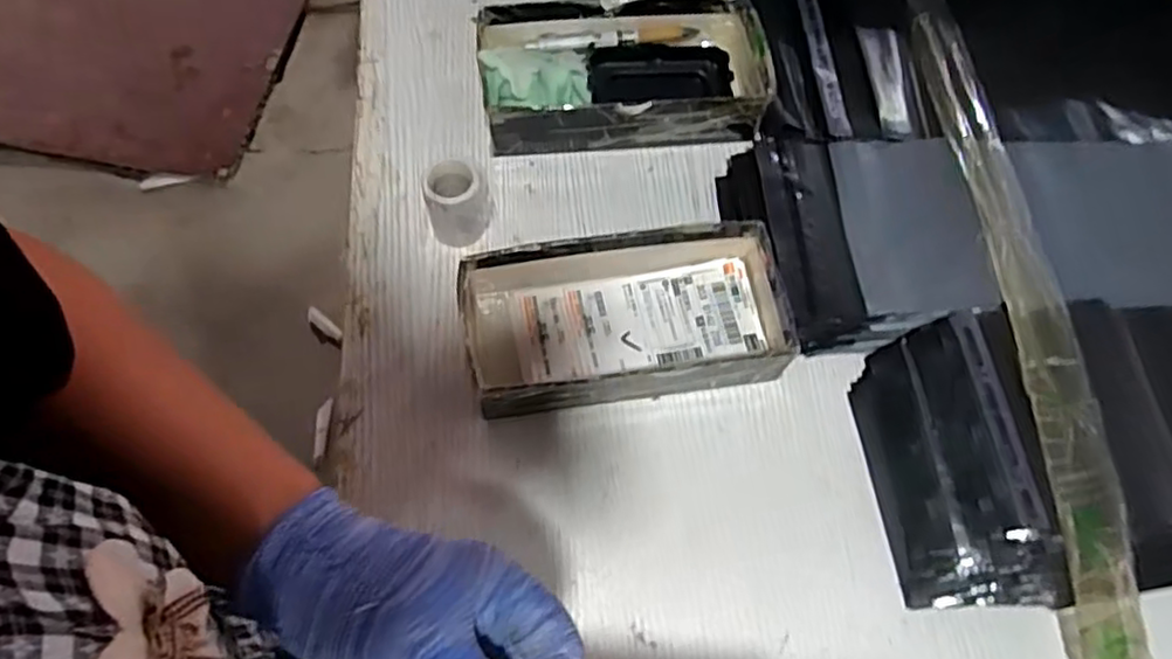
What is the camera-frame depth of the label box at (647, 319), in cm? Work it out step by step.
Edge pixels: (464, 338), (785, 295)
Real span parallel to the image plane ≈ 22.5 cm
Span in pixels = √((785 - 464)² + (338 - 295)²) = 324 px
Focal length ≈ 770 px
Distance = focal length · real span / span in pixels = 770 · 22.5 / 324 = 53.5 cm
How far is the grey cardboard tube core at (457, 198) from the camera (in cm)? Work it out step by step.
Edge pixels: (457, 159), (457, 247)
Real span parallel to the image plane ≈ 6.4 cm
Span in pixels = 247 - 159 = 88 px
Distance = focal length · real span / span in pixels = 770 · 6.4 / 88 = 56.0 cm
